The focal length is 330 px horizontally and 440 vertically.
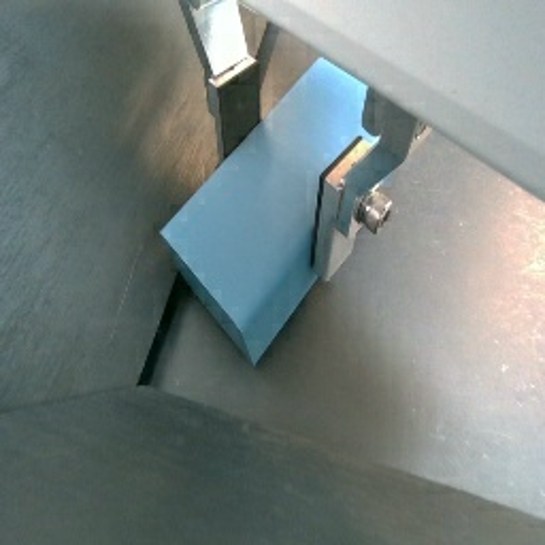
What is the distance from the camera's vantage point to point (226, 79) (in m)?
0.140

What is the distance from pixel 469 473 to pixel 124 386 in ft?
0.434

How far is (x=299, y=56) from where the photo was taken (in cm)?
24.5

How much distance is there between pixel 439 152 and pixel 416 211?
0.133 feet

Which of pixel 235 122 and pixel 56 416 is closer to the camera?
pixel 56 416

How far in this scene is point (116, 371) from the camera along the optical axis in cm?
12.9

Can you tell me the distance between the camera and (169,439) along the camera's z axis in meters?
0.107

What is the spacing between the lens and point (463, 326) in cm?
14.5

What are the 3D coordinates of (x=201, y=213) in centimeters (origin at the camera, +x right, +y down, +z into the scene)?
(-2.8, -1.9, 14.2)

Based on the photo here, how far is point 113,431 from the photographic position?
0.105 m

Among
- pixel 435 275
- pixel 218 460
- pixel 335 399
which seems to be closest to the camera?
pixel 218 460

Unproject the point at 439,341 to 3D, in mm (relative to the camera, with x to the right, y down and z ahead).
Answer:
(75, 23, 143)

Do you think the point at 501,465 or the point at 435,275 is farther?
the point at 435,275

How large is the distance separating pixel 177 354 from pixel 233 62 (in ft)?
0.325

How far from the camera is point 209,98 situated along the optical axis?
0.482ft

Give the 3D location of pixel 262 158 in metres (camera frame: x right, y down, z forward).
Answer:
(-0.002, -0.038, 0.149)

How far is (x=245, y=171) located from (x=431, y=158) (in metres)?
0.114

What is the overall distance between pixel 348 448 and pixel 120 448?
0.081 metres

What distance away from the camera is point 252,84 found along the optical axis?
14.8 cm

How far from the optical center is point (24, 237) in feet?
0.388

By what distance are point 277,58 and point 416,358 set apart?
189mm

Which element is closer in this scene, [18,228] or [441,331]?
[18,228]

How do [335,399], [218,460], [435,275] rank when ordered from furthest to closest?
[435,275]
[335,399]
[218,460]
